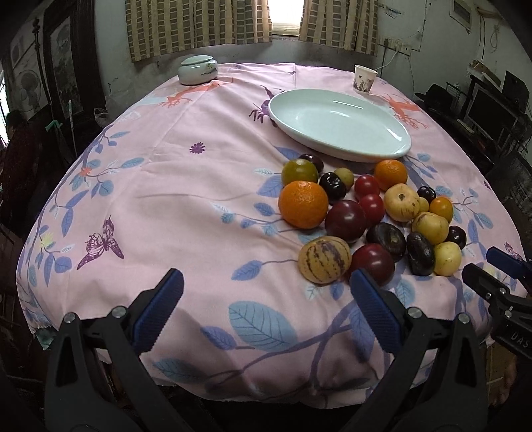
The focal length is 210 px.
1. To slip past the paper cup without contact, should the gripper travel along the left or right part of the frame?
left
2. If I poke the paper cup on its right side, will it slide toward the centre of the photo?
yes
